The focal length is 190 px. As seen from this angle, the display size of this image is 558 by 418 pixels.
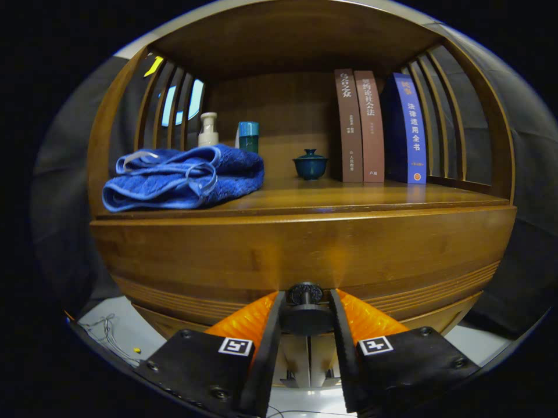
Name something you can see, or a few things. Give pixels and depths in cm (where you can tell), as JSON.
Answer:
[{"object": "teal cylindrical bottle", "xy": [248, 136], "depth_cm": 32.9}, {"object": "folded blue towel", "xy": [183, 177]}, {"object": "blue book", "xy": [410, 130], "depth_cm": 24.5}, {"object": "cream pump bottle", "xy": [208, 129], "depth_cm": 33.9}, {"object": "small dark teal lidded cup", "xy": [310, 165], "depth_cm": 34.8}, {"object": "dark round knob", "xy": [306, 294], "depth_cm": 11.2}]

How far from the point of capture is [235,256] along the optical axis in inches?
4.80

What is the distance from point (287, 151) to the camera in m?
0.450

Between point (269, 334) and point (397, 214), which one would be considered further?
point (397, 214)

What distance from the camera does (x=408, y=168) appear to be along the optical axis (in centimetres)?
26.5

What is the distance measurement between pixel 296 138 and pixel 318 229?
0.391 metres

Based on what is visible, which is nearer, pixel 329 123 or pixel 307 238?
pixel 307 238

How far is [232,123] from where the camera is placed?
0.447 m

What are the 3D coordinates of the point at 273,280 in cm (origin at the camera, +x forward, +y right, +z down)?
(12.3, -0.5, 5.6)

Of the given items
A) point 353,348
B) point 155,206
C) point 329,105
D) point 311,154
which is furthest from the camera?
point 329,105

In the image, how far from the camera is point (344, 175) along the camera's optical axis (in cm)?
30.3

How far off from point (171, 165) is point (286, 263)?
15.5 centimetres

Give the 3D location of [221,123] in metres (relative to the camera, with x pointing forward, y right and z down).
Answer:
(0.450, -0.164, -0.263)

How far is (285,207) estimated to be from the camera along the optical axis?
128 mm

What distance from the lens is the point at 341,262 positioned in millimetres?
115

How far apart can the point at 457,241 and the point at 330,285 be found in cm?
11.5

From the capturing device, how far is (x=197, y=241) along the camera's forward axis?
12.3 centimetres

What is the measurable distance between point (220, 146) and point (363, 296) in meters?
0.199
